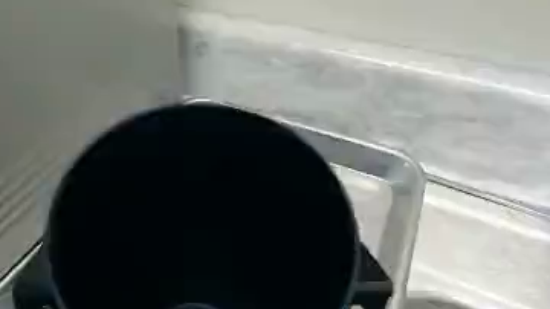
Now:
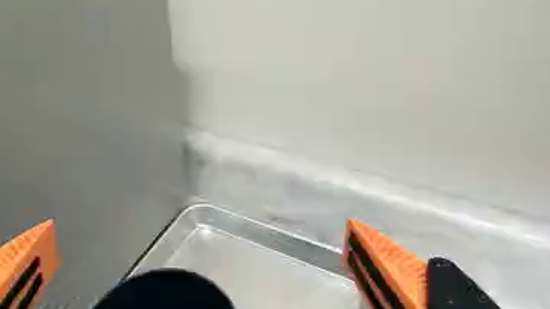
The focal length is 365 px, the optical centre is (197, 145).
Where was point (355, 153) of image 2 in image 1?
[394, 20]
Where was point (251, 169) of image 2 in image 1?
[260, 51]
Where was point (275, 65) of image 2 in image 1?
out of view
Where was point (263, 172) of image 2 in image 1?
[275, 54]
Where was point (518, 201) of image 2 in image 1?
out of view
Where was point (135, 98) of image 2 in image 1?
out of view
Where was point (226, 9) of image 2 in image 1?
out of view
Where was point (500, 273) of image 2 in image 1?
out of view
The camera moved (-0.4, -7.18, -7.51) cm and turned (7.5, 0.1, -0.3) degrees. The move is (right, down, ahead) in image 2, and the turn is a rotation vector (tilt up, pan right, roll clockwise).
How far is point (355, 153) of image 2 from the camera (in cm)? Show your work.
Same point in image 1: (394, 20)
Lens distortion: small
Without the rotation = (394, 20) rotated by (-7.5, -0.1, 0.3) degrees = (387, 72)
Parallax in y = 72 - 153 = -81 px
Pixels from centre = 72 - 145 = -73 px
Depth = (focal length * move down - pixels from centre * move ahead) / parallax = (365 * (-7.18) - (-73) * (-7.51)) / (-81) = (-2620.7 - 548.23) / (-81) = -3168.93 / (-81) = 39.1 cm
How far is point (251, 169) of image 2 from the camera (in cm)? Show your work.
Same point in image 1: (260, 51)
Lens distortion: small
Without the rotation = (260, 51) rotated by (-7.5, -0.1, 0.3) degrees = (258, 101)
Parallax in y = 101 - 169 = -68 px
Pixels from centre = 101 - 145 = -44 px
Depth = (focal length * move down - pixels from centre * move ahead) / parallax = (365 * (-7.18) - (-44) * (-7.51)) / (-68) = (-2620.7 - 330.44) / (-68) = -2951.14 / (-68) = 43.4 cm
